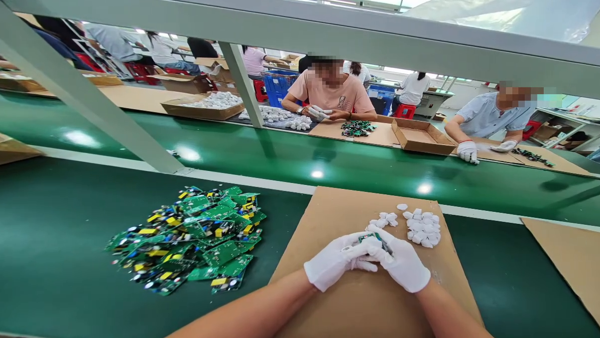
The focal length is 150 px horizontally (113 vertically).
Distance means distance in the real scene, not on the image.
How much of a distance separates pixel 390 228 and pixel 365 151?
1.709 feet

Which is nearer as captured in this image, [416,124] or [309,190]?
[309,190]

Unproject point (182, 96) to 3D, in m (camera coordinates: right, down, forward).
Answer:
(-0.591, -0.522, 1.151)

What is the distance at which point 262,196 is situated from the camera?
1.631 feet

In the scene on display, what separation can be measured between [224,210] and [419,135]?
1067 mm

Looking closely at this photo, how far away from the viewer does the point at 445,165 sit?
588mm

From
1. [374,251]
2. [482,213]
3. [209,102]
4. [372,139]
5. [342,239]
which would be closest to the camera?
[374,251]

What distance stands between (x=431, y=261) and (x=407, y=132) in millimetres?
954

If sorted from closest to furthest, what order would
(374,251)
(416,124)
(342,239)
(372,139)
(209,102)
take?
(374,251) → (342,239) → (372,139) → (416,124) → (209,102)

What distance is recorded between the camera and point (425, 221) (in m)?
0.28

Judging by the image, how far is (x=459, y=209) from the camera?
0.33m

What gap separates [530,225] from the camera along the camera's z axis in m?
0.24

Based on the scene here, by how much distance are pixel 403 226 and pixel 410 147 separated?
0.49 metres

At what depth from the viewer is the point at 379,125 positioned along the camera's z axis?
884mm

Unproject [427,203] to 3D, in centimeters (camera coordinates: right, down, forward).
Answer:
(36.9, 13.9, 36.4)

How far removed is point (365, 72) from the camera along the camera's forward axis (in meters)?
2.42

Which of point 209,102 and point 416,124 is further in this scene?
point 209,102

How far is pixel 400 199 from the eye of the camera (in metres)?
0.39

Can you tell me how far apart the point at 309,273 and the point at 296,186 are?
0.29 metres

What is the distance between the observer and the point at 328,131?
819mm

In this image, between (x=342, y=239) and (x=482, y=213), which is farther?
(x=482, y=213)

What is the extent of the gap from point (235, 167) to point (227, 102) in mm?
544

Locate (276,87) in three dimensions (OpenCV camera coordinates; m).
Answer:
(-0.346, -1.877, 3.087)
